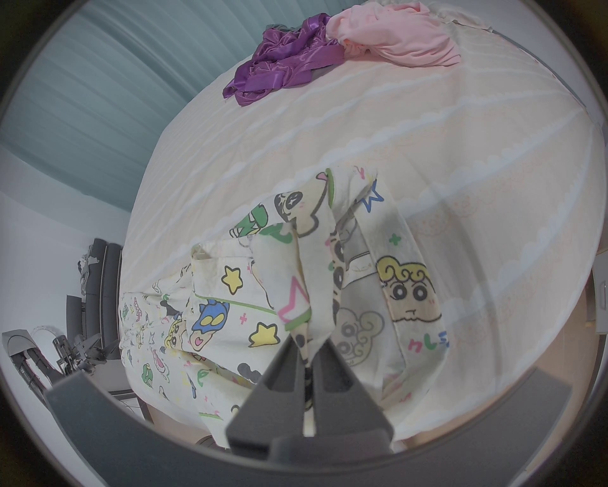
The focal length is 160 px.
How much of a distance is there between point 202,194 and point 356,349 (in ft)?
0.87

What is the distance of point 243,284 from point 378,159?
0.489ft

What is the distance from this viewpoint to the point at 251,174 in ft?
0.59

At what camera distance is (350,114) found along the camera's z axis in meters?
0.15

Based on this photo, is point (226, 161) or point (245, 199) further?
point (226, 161)

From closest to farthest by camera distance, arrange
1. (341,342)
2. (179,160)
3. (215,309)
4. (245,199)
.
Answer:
(341,342), (215,309), (245,199), (179,160)

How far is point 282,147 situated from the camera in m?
0.17

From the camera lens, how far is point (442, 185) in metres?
0.10

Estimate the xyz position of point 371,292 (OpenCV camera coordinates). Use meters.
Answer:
(0.044, 0.031, 0.099)

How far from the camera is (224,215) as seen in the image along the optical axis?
18.0cm

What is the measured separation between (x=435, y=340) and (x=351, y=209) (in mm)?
103

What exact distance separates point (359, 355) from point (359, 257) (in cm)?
6.5

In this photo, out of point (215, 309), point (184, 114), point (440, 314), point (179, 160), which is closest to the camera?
point (440, 314)

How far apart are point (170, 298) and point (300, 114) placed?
0.28 metres

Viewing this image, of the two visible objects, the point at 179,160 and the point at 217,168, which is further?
the point at 179,160

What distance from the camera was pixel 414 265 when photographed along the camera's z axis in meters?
0.09

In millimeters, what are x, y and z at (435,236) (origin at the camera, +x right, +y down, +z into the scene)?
(87, -5, 91)

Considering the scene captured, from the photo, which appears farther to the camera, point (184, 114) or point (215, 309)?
point (184, 114)

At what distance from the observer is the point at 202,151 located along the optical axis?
0.895ft

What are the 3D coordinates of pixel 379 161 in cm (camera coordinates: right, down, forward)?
(6.3, -6.9, 12.2)

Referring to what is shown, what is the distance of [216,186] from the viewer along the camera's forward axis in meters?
0.20

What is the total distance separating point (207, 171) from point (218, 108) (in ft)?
0.92

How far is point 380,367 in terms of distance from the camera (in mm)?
84
